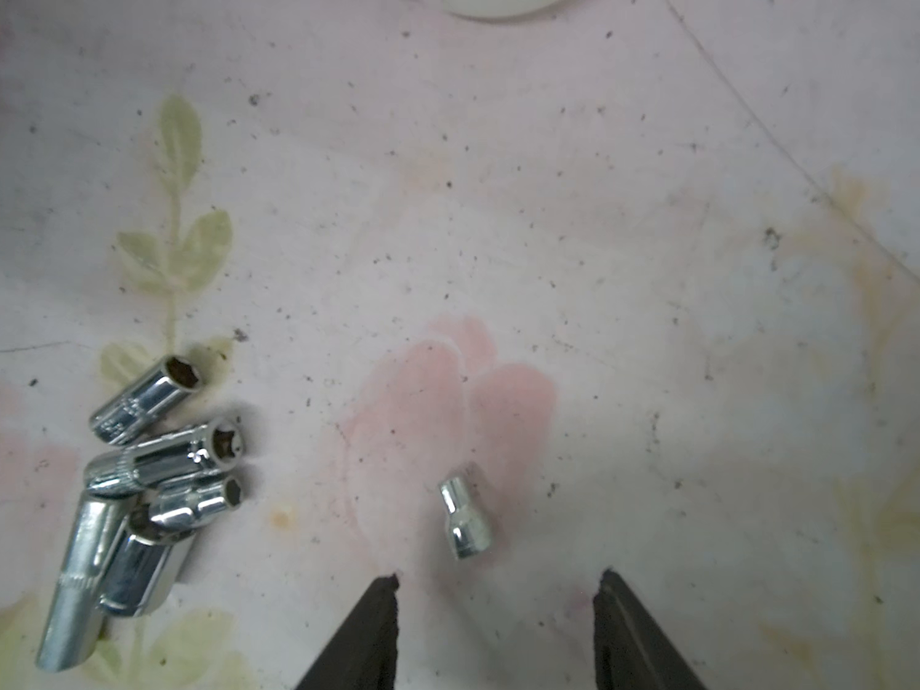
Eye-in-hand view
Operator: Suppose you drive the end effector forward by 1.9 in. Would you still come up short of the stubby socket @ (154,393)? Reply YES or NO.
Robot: NO
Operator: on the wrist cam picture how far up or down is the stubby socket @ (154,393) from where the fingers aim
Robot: Up by 1.3 in
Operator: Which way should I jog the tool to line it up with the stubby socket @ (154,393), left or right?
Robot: Left
